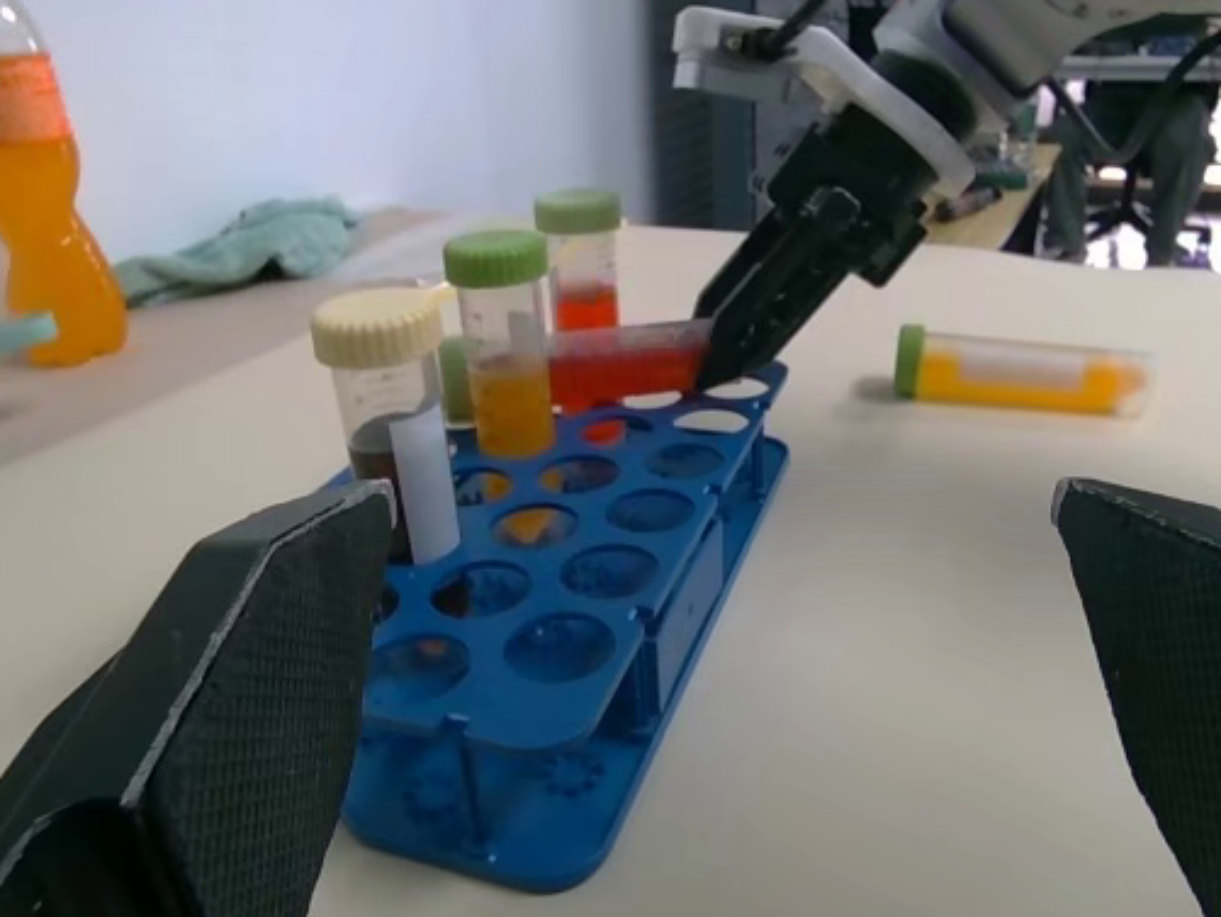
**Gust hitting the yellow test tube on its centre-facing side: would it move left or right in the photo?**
right

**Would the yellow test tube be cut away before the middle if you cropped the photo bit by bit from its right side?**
yes

